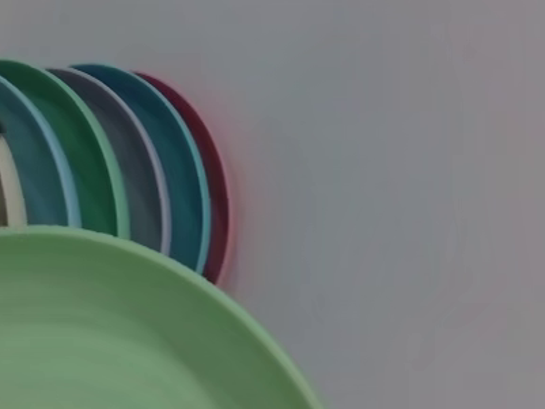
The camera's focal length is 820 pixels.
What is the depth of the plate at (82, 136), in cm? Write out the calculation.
Real size ≈ 11.2 cm
Opposite edges: (20, 63), (129, 235)
Size in the image = √((129 − 20)² + (235 − 63)²) = 204 px
Distance = focal length × real size ÷ size in the image = 820 × 11.2 ÷ 204 = 45.0 cm
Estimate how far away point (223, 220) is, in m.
0.497
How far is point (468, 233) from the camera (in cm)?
43.4
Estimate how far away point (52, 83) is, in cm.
43.3
